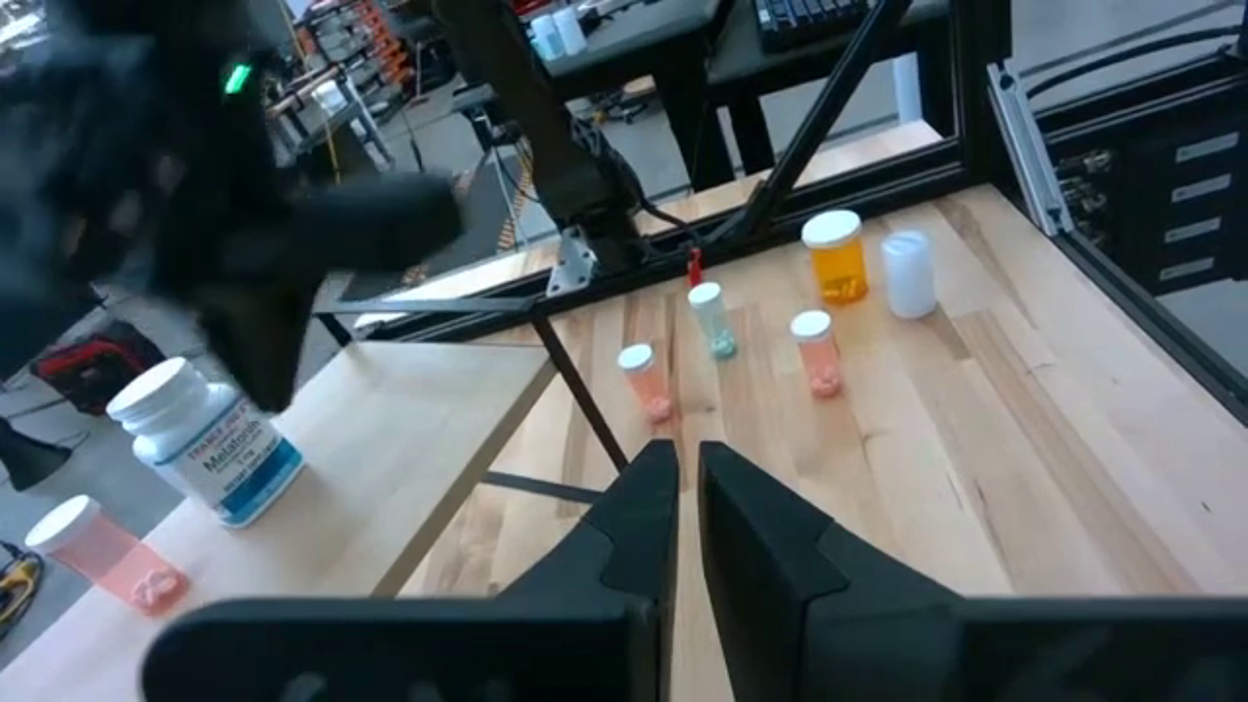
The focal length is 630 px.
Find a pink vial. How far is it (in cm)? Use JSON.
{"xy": [102, 550], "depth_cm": 28.4}
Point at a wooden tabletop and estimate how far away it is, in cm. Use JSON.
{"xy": [1092, 468], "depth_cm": 33.2}
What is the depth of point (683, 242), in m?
0.660
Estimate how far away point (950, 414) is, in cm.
39.7
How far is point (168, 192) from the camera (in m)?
0.211
